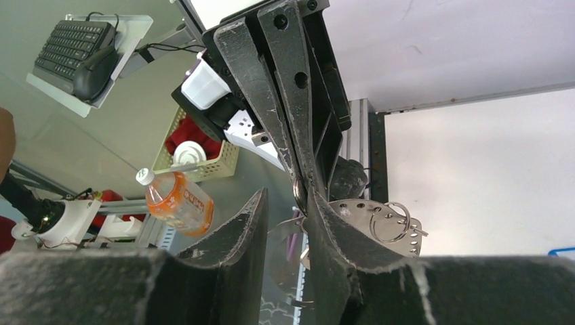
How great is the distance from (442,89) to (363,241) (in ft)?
2.328

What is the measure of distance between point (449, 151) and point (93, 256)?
0.644 m

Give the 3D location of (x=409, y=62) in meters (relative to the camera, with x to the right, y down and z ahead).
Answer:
(0.261, -0.219, 0.637)

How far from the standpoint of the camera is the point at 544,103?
0.564 metres

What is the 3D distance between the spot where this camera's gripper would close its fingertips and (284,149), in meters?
0.030

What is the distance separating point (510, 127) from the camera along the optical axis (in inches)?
22.10

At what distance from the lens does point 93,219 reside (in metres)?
0.854

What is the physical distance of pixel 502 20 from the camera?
538 millimetres

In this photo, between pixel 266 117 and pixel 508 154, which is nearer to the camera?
pixel 266 117

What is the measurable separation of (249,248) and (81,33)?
69.7cm

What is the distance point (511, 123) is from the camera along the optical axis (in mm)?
565

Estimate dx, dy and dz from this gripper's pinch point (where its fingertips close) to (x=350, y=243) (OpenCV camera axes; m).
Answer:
(0.018, 0.006, -0.068)

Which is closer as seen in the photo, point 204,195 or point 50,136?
point 204,195

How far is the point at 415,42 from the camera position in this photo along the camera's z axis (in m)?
0.599

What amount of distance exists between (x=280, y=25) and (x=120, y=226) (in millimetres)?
823

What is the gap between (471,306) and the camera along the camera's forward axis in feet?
0.097

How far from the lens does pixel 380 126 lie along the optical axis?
0.680 m

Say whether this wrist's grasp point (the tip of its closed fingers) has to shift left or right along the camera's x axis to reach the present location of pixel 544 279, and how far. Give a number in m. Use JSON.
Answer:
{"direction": "right", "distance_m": 0.029}

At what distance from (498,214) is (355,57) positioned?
0.414 meters

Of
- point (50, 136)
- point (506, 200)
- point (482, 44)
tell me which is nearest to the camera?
point (506, 200)

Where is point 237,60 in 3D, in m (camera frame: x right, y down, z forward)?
(-0.030, -0.058, 0.166)

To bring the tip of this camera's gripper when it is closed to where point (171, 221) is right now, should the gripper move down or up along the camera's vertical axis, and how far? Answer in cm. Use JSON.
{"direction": "down", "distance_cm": 10.4}

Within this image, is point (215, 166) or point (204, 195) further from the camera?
point (215, 166)

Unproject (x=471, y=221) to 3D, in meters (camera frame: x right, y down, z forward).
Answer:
(0.308, 0.100, 0.492)

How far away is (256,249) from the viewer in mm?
88

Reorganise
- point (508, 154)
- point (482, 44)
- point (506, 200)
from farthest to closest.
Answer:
point (482, 44), point (508, 154), point (506, 200)

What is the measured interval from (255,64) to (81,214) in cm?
87.3
